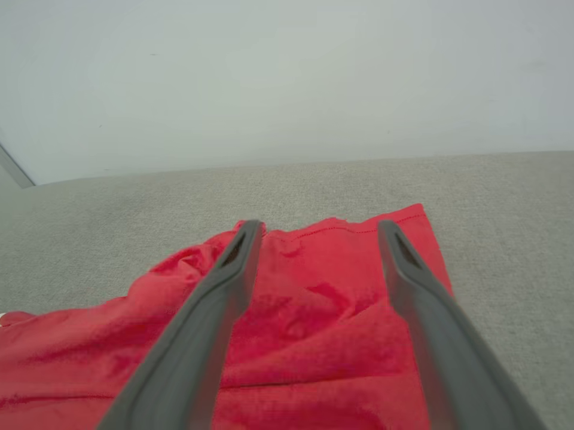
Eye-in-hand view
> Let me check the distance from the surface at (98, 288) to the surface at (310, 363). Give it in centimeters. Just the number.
23
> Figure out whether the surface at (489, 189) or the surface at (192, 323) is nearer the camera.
surface at (192, 323)
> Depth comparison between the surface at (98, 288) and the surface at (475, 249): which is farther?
surface at (98, 288)
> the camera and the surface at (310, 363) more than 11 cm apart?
yep
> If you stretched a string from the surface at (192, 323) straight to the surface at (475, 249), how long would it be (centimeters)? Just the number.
25
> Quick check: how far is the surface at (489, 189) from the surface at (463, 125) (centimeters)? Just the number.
25
